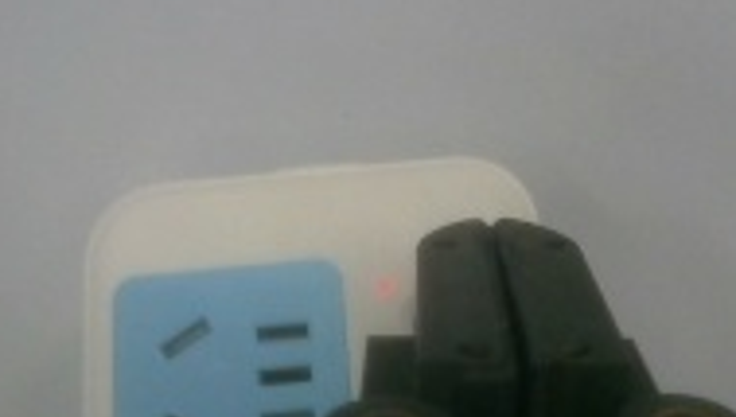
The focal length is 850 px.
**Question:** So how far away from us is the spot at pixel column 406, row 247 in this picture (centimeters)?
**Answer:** 13.3 cm

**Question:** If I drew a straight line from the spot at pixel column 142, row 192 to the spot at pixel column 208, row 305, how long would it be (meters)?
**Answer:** 0.022 m

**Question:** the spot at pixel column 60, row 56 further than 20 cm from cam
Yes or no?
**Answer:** no

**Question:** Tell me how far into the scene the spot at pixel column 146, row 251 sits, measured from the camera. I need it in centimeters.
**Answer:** 13.3 cm

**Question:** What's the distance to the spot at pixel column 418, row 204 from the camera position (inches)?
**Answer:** 5.3 in

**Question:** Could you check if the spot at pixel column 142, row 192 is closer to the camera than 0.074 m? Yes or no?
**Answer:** no

